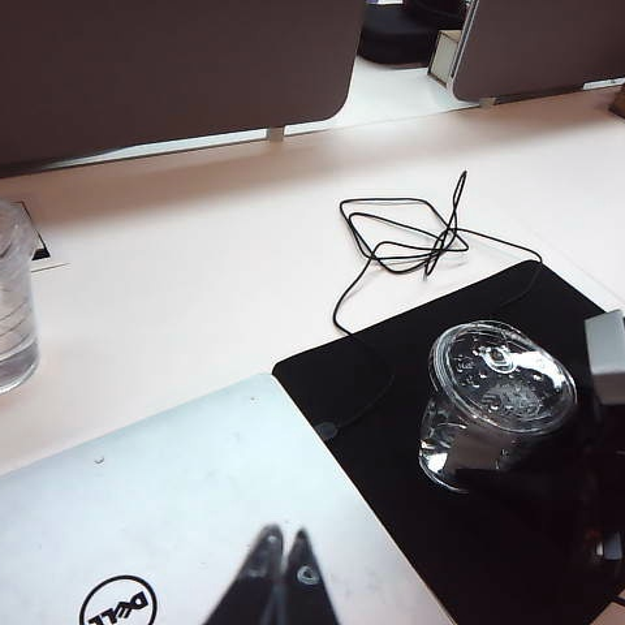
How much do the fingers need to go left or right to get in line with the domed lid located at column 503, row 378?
Right: 111 millimeters.

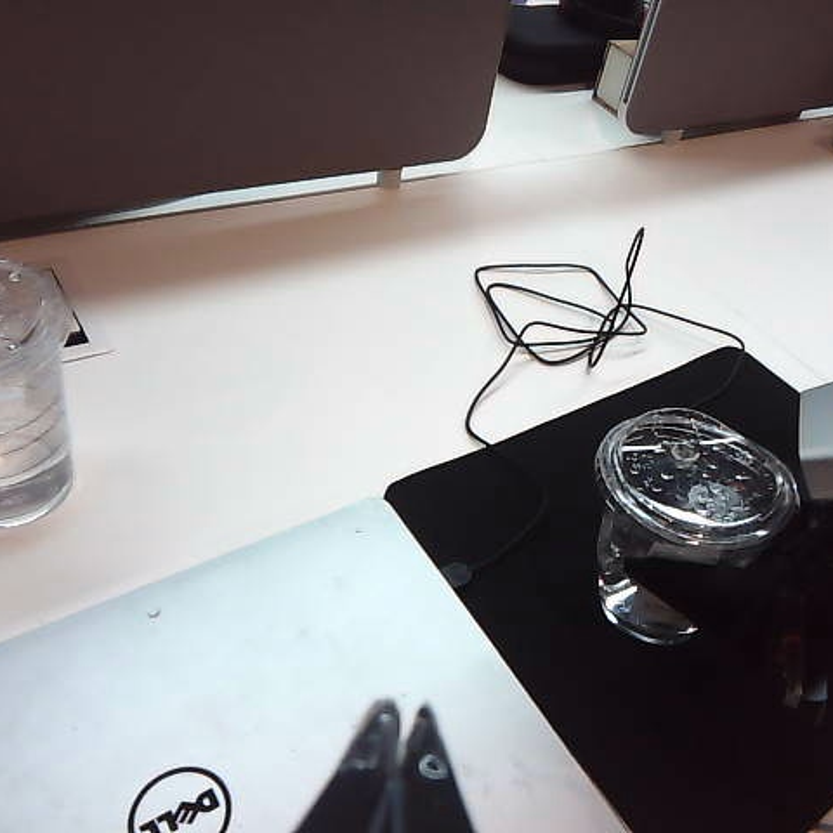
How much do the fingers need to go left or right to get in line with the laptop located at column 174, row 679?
Left: 137 millimeters.

